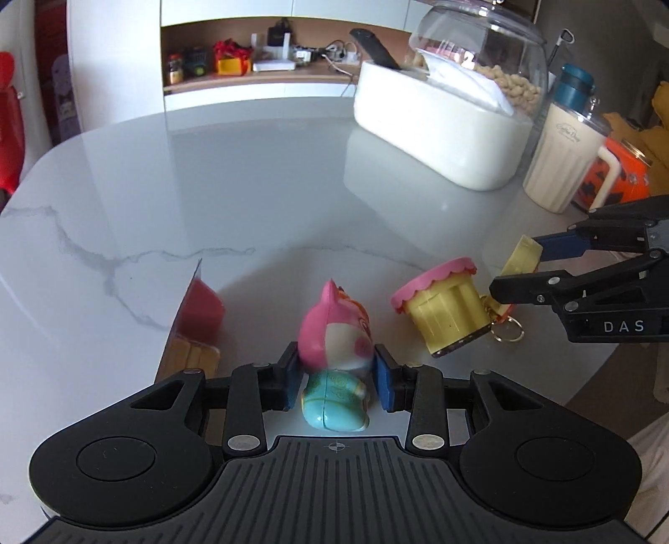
- How far into the scene is point <135, 265>, counting from the camera, in centimetres?
= 18.8
- Between point <585, 279> and the wooden wall shelf @ <259, 80>, which is nearer the lens?
= point <585, 279>
- What's the range from the camera to point <447, 304>, in centimetres?
= 15.7
- Give me the range from the camera to point <150, 236>. (Unit: centimetres)
= 20.9
- Range to the white marble tabletop @ <259, 176>, in centimetres?
= 28.2
- I'd like the distance from the camera to point <573, 386>. (Unit: centimetres)
= 16.4
- how far away is point <338, 494> from the camera in this shot
(Unit: centimetres)
= 4.7
